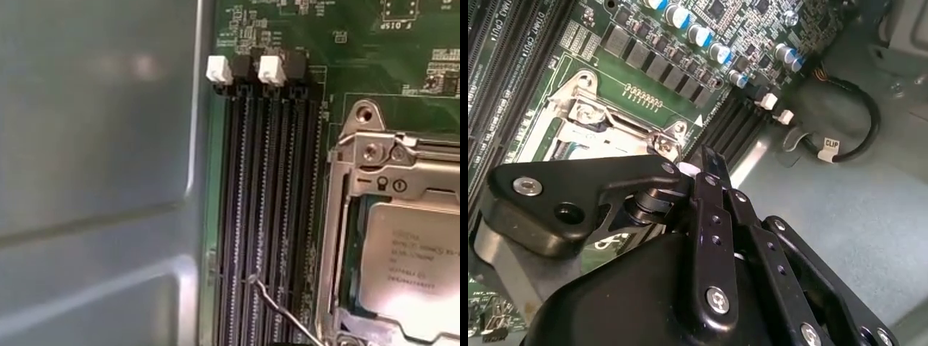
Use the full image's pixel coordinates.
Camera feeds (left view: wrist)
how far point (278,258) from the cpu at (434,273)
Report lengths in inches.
My estimate is 2.3 in.
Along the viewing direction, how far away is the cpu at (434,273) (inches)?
About 5.7 in.
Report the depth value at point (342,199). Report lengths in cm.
Estimated at 16.2 cm.
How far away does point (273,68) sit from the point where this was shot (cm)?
Roughly 15.6 cm from the viewpoint.
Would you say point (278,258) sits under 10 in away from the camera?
Yep
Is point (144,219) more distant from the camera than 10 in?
Nope
